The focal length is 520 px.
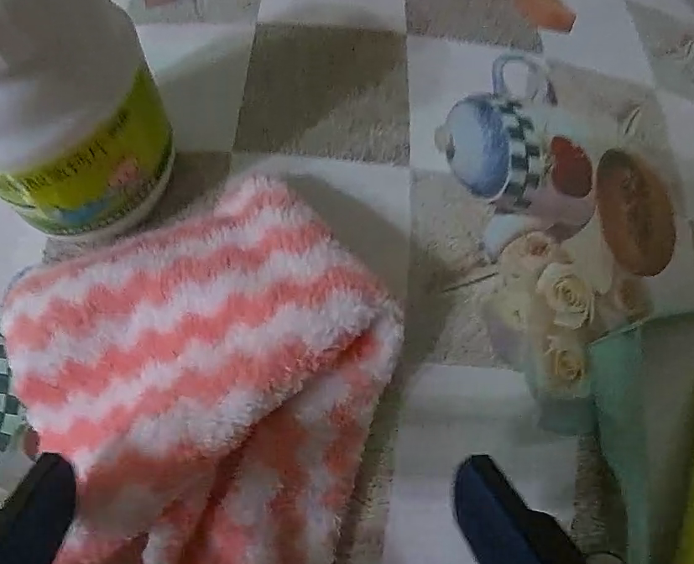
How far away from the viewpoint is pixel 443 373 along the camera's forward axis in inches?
5.95

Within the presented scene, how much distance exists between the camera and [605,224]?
0.173 metres

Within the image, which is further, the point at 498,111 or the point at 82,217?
the point at 498,111

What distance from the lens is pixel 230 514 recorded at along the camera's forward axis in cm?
11.3

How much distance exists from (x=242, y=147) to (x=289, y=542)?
0.413 feet

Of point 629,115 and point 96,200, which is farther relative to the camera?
point 629,115

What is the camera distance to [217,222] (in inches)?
5.53

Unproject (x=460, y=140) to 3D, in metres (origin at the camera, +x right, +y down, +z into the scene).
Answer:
(0.042, -0.051, 0.178)

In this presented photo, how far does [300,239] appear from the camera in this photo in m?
0.130

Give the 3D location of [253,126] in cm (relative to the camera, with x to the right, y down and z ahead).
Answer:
(-3.2, -5.5, 17.3)

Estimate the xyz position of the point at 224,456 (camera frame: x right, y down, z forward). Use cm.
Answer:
(-2.7, 3.9, 10.8)

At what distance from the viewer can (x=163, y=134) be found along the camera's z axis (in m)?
0.140

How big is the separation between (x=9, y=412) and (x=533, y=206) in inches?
7.41

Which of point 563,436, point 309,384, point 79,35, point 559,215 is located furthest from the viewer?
point 559,215

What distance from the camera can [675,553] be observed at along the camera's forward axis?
0.109 metres

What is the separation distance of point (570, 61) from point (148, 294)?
19.4 centimetres

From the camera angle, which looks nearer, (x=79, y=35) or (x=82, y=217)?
(x=79, y=35)

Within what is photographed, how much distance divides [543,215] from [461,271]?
3.9 cm

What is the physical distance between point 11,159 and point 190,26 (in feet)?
0.391

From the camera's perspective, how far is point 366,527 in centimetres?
13.5

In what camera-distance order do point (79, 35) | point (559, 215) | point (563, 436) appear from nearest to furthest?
point (79, 35)
point (563, 436)
point (559, 215)

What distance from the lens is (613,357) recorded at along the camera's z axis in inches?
5.33

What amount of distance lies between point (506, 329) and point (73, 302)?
0.129 m
